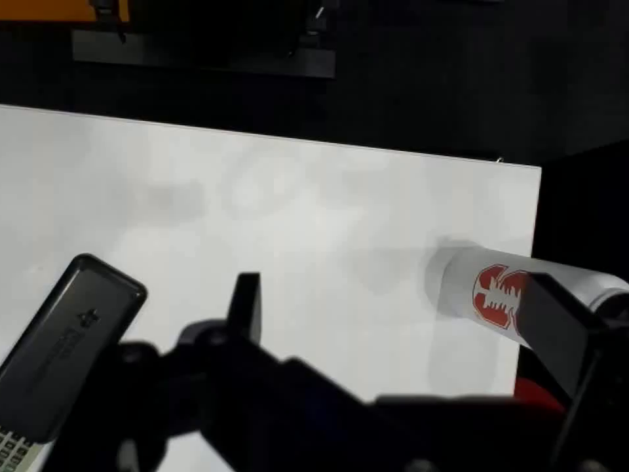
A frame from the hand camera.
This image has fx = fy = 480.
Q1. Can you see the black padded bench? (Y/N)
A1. N

Q2. Give a pixel on the bottle, and its distance along the optical axis in inches.
A2. (462, 282), 22 inches

Q3. Point to a black case.
A3. (62, 348)

